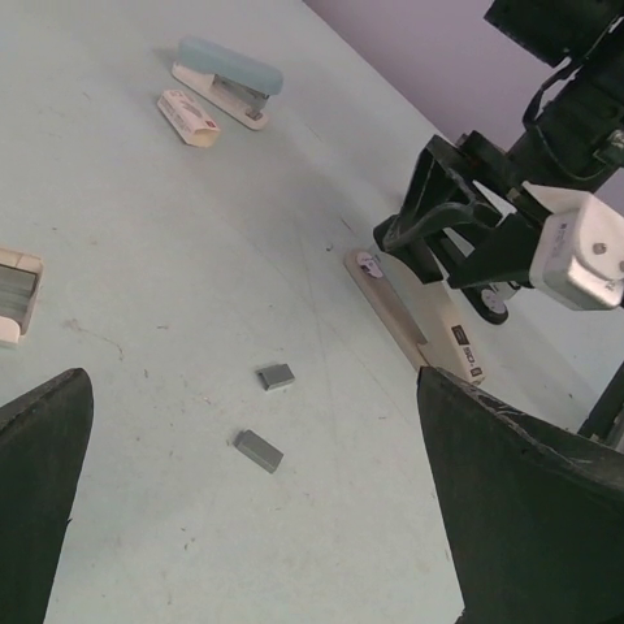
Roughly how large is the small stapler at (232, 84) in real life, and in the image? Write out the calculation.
Actual span ≈ 9.2 cm
Opposite edges: (177, 60), (266, 100)
Span in the image = √((266 - 177)² + (100 - 60)²) = 98 px
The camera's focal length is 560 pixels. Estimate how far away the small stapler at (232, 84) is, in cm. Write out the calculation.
Depth = focal length · actual span / span in the image = 560 · 9.2 / 98 = 52.6 cm
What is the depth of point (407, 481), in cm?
36.6
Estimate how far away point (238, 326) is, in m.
0.383
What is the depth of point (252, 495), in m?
0.312
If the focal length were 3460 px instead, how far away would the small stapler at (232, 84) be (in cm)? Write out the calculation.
Depth = focal length · actual span / span in the image = 3460 · 9.2 / 98 = 324.8 cm
